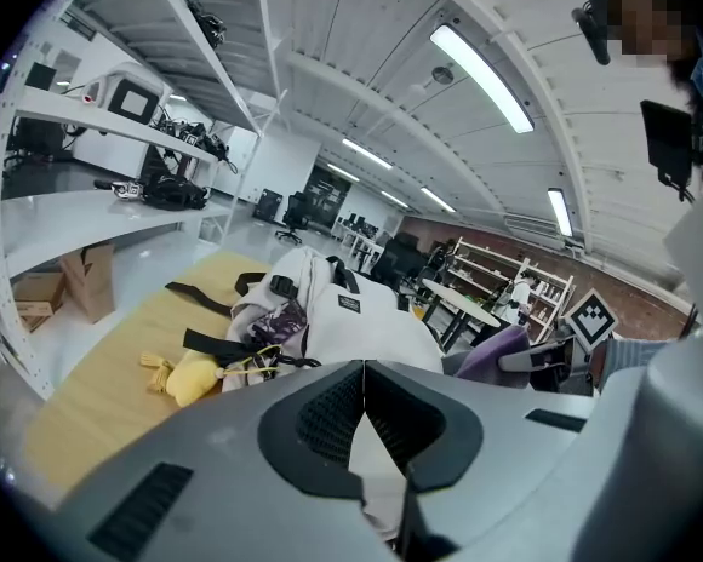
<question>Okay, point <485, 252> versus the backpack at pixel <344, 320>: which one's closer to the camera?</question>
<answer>The backpack at pixel <344, 320>.</answer>
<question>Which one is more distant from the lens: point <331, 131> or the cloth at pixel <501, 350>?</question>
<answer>Point <331, 131>.</answer>
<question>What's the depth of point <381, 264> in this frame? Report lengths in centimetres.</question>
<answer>233.0 cm.</answer>
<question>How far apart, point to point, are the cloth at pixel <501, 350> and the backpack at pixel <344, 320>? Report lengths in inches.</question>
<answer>10.6 in.</answer>
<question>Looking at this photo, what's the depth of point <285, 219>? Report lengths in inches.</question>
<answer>156.7 in.</answer>
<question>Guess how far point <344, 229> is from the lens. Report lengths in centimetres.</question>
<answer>502.7 cm.</answer>
